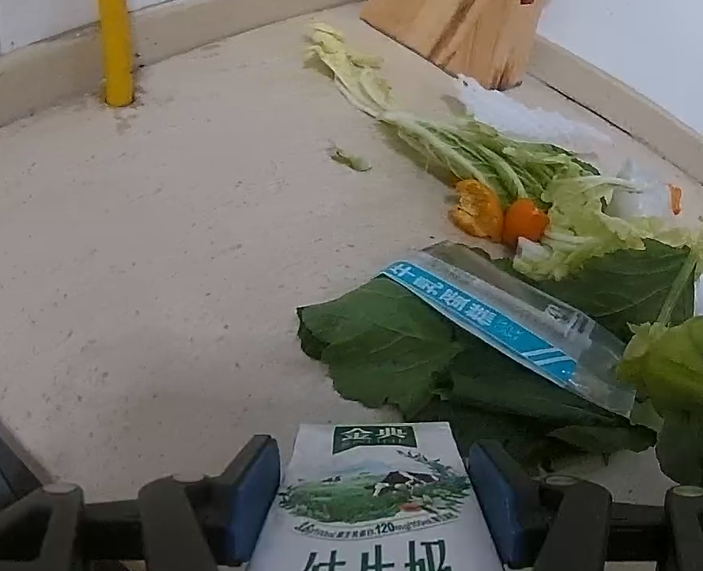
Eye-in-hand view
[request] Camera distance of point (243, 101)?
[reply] Looks like 0.38 m.
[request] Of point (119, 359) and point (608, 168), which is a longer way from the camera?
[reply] It's point (608, 168).
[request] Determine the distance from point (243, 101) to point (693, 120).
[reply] Somewhere around 0.43 m.
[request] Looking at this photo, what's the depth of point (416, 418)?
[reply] Somewhere near 0.24 m.
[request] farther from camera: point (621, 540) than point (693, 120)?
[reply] no
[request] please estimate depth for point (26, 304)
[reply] Around 0.23 m.
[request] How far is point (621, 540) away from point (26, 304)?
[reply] About 0.24 m apart.
